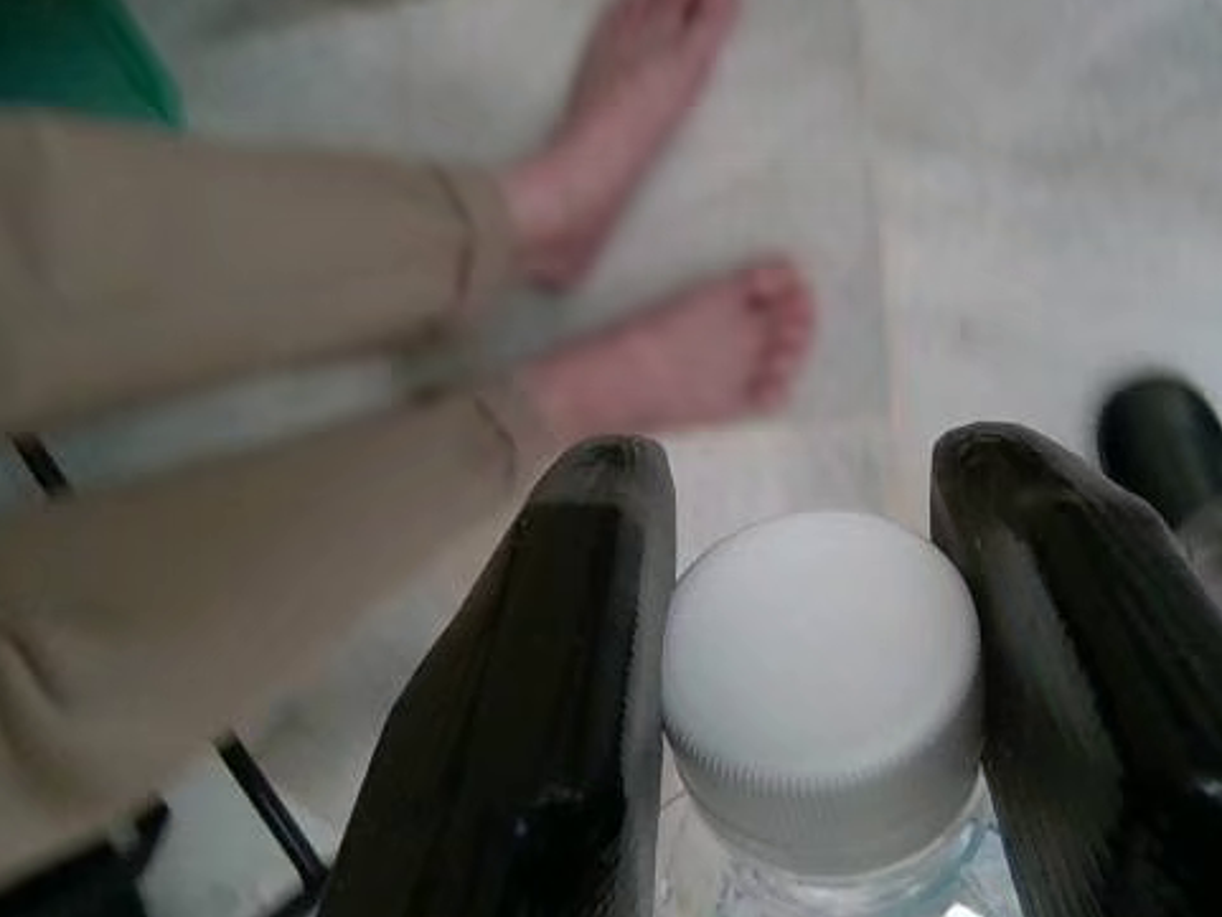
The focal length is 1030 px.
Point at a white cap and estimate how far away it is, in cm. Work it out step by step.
Location: (821, 631)
Edge pixels: (821, 514), (821, 875)
Apparent size = 875 - 514 = 361 px
True size ≈ 3.0 cm
Depth = focal length * true size / apparent size = 1030 * 3.0 / 361 = 8.6 cm
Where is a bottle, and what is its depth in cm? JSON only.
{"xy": [832, 854], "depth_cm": 8.1}
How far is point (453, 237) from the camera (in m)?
0.543
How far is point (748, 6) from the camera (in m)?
0.649
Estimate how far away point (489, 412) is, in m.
0.565
